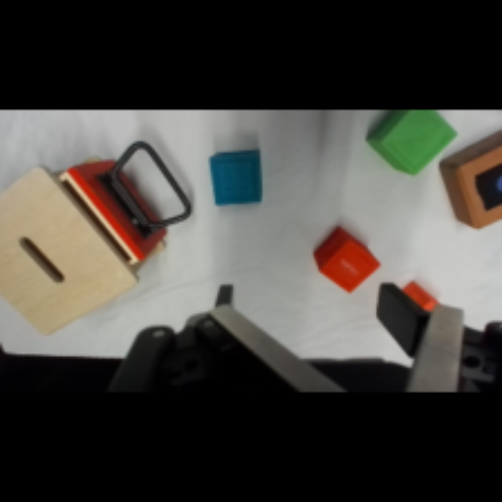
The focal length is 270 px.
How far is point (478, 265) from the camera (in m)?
0.386
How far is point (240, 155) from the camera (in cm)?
30.9
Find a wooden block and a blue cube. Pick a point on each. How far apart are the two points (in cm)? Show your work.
Wooden block: pixel (476, 180), depth ~ 30.6 cm
Blue cube: pixel (236, 178), depth ~ 31.1 cm
Gap across the image ~ 27.1 cm
Depth gap = 31.1 - 30.6 = 0.5 cm
Straight-line distance = sqrt(gap across the image**2 + depth gap**2) = sqrt(27.1**2 + 0.5**2) = 27.1 cm
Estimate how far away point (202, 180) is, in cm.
35.9
